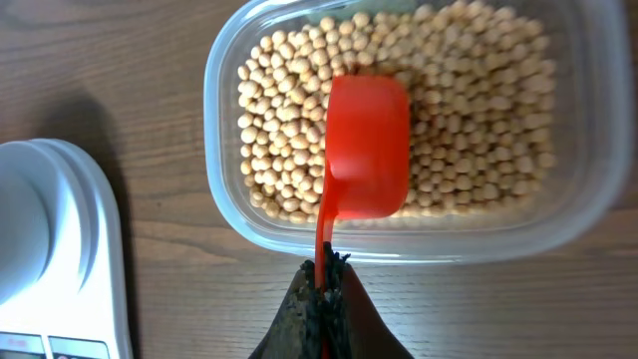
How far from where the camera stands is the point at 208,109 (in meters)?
0.152

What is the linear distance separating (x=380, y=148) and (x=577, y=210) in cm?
7.0

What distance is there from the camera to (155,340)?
0.838ft

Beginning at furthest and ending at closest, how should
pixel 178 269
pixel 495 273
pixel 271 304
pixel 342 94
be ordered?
pixel 178 269, pixel 271 304, pixel 495 273, pixel 342 94

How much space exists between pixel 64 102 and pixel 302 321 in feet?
1.074

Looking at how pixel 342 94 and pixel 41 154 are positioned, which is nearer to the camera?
pixel 342 94

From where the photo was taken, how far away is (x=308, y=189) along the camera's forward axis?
150mm

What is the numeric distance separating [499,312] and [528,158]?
0.096 m

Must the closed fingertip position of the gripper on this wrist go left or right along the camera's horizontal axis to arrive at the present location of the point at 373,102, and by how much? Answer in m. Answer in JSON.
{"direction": "right", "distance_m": 0.023}

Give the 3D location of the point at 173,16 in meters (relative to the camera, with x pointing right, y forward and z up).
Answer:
(-0.110, 0.250, 0.125)

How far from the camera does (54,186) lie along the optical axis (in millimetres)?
235

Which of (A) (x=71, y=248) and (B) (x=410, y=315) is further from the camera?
(A) (x=71, y=248)

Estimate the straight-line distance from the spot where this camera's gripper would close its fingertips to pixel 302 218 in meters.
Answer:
0.059

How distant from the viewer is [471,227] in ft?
0.431

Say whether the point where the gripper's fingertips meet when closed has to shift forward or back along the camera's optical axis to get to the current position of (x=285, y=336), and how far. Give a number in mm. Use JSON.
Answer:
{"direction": "back", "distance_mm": 31}

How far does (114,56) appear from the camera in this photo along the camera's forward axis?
269 millimetres

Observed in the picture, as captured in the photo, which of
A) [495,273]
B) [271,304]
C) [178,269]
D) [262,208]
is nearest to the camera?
[262,208]

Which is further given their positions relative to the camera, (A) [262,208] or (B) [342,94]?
(A) [262,208]

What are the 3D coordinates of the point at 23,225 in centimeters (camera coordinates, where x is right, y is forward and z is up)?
(-19.6, 21.5, -3.2)

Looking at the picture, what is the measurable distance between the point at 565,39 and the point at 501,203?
67 mm

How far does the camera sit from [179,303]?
0.248 m

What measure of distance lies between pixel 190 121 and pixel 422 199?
0.588 ft

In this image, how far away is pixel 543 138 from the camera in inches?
5.19

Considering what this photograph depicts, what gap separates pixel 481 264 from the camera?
182 mm

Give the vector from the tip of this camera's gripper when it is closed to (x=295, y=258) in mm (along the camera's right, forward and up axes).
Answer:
(-13, 123, -20)

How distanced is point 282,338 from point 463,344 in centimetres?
16.6

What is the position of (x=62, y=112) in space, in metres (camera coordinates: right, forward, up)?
(-0.228, 0.288, 0.059)
